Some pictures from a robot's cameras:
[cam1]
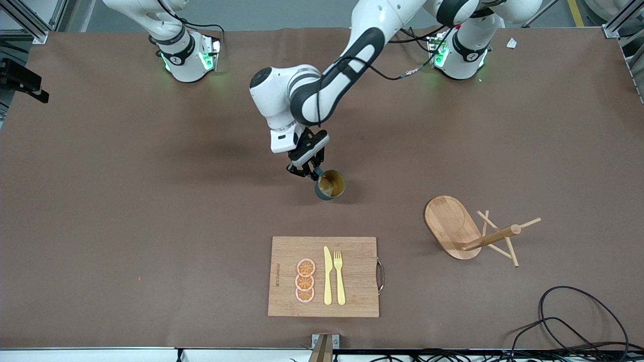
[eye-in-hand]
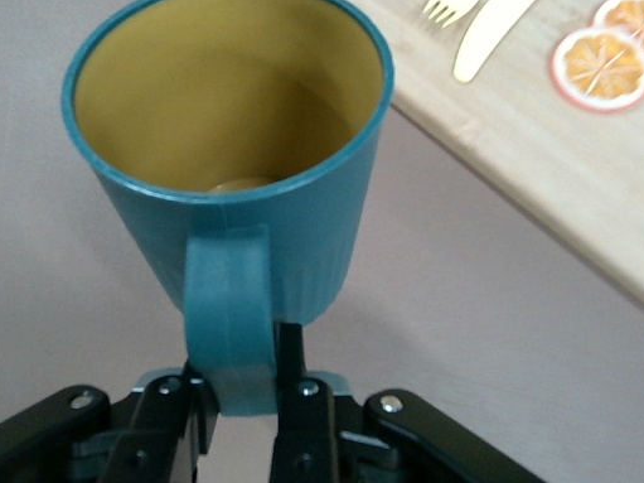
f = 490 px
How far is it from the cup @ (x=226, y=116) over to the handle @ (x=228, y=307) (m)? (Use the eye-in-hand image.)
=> 0.090 m
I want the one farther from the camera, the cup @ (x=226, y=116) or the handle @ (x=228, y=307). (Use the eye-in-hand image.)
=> The cup
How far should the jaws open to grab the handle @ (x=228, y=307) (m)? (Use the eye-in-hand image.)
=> 0.018 m
